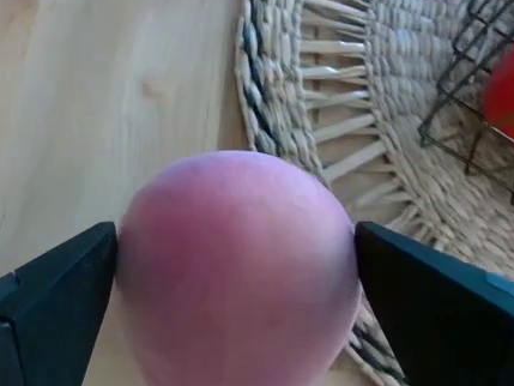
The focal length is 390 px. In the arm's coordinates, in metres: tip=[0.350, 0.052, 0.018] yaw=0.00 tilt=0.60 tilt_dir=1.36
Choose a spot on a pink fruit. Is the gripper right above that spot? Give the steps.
Pink fruit: pixel (234, 264)
Spot straight below the gripper: (247, 248)
Offset right in the picture ≈ -0.008 m
Offset up in the picture ≈ -0.005 m
Picture right, in the arm's axes = (cos(yaw), sin(yaw)) = (cos(0.00), sin(0.00)) = (1.000, 0.000)
Picture up, in the arm's axes = (-sin(yaw), cos(yaw)) = (0.000, 1.000)
Move = offset right × picture right + offset up × picture up = -0.008 × (1.000, 0.000) + (-0.005) × (0.000, 1.000) = (-0.008, -0.005) m
Goal = tip + move = (0.350, 0.052) + (-0.008, -0.005) = (0.342, 0.047) m
Length of the move = √((-0.008)² + (-0.005)²) = 0.009 m
Lined up (within 0.02 m)? 0.009 < 0.02, so yes
